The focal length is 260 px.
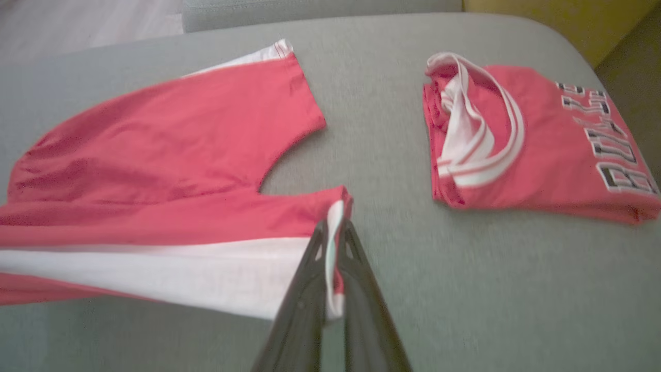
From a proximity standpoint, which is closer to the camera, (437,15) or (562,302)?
(562,302)

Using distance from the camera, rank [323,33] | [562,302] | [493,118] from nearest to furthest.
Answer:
[562,302]
[493,118]
[323,33]

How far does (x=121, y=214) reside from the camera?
222 mm

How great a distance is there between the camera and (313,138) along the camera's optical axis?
0.850 ft

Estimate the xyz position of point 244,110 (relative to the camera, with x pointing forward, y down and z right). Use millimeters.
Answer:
(272, -103, -93)

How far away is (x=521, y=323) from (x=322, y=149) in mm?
224

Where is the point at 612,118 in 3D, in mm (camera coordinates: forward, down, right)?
(246, -92, 289)

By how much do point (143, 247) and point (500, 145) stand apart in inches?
12.13

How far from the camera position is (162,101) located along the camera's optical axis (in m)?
0.280

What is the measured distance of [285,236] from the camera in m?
0.194

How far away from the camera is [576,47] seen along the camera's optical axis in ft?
1.501

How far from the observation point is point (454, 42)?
1.071 ft

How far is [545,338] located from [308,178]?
0.760ft

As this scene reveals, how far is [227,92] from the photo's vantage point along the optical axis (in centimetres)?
28.3

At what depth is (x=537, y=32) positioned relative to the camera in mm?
357

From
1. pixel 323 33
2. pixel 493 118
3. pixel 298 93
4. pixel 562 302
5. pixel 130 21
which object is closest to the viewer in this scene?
pixel 562 302

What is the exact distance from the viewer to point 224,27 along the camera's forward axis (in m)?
0.478

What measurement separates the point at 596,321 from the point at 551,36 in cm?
39.5

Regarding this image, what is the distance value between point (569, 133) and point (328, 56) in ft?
0.871

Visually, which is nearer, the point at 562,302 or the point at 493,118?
the point at 562,302

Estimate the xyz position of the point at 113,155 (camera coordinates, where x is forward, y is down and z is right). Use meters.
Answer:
(0.245, -0.051, -0.215)

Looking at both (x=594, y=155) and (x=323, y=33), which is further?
(x=323, y=33)

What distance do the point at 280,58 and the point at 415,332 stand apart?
1.060 ft
